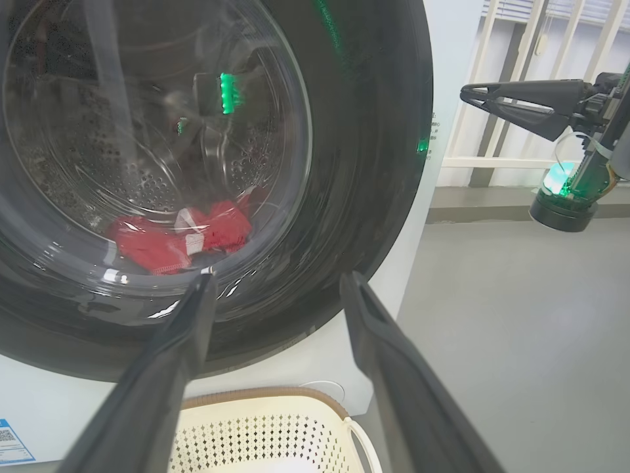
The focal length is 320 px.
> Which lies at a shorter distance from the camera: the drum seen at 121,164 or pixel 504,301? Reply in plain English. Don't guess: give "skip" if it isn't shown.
The nearer one is the drum seen at 121,164.
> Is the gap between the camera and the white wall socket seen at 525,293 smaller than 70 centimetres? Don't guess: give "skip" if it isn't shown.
skip
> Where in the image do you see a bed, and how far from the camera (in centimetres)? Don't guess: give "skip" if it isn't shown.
skip
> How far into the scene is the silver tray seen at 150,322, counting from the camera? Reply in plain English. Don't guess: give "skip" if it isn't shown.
skip
